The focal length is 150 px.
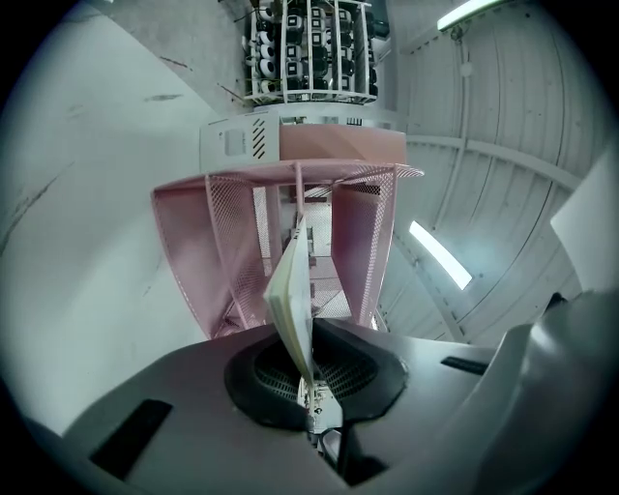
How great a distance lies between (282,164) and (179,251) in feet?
0.555

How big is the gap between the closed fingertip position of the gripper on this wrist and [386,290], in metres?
3.944

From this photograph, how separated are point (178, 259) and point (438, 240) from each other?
7.130 feet

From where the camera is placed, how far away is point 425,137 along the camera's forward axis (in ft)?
5.220

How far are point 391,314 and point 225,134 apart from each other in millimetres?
4021

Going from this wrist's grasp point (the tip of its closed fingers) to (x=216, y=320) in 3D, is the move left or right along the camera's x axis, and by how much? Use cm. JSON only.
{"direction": "left", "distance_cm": 17.1}

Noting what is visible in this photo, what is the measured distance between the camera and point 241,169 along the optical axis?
0.104 metres

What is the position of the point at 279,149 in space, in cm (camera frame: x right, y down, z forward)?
(-4.4, -13.6, 17.9)

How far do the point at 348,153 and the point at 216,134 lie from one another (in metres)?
0.201

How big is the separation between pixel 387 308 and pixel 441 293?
178.6 cm

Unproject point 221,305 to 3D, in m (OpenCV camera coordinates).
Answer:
(-0.164, 0.107, 0.234)

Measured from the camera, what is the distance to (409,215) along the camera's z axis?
250.4 centimetres

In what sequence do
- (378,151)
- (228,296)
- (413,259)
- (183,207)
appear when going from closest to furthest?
(183,207) → (378,151) → (228,296) → (413,259)

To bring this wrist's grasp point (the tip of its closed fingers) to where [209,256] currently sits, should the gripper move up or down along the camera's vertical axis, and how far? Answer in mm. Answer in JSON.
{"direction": "up", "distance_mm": 37}

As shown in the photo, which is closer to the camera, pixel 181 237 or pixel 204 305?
pixel 181 237

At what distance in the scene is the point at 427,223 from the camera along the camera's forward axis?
6.676 ft

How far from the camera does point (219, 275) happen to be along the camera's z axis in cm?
23.8

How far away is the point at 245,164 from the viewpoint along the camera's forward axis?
18.2 cm

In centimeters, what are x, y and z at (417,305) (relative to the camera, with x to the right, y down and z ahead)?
(196.6, 109.4, 223.1)

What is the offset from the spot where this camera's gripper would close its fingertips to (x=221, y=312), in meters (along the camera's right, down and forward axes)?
(-0.172, 0.069, 0.123)

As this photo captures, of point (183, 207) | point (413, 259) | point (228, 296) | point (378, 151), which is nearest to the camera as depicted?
point (183, 207)

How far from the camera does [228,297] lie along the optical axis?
26.2 cm

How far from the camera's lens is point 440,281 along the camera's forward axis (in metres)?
1.750

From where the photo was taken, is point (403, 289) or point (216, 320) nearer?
point (216, 320)

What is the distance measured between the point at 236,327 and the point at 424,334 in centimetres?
307.2

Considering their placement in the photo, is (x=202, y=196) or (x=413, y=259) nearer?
(x=202, y=196)

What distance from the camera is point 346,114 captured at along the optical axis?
7.003ft
